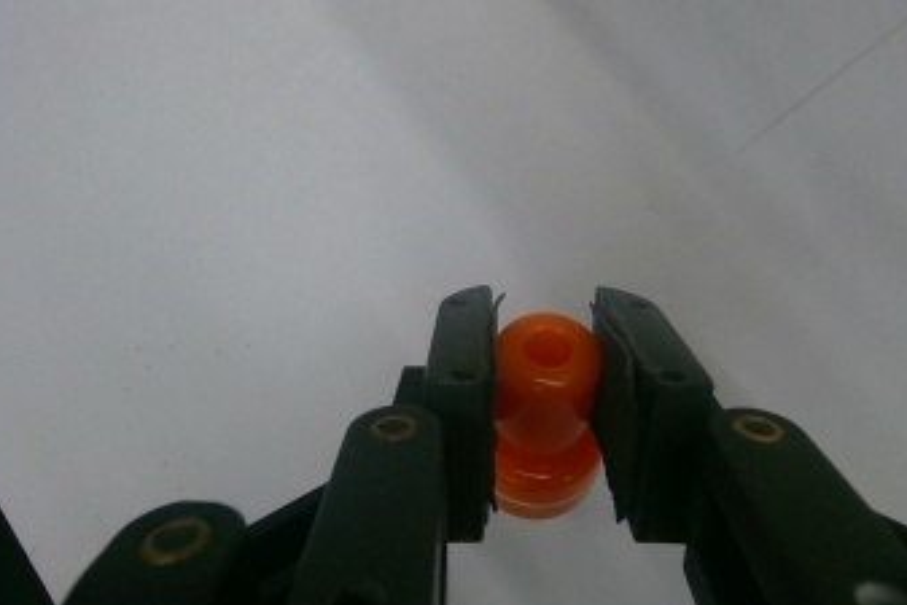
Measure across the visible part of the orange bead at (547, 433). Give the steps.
True size: about 3.8 cm
Edges: (545, 518), (551, 313)
Size in the image = sqrt((551 - 545)^2 + (518 - 313)^2) = 205 px
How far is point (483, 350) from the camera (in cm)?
8.6
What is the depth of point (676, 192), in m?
0.156
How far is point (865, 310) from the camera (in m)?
0.148
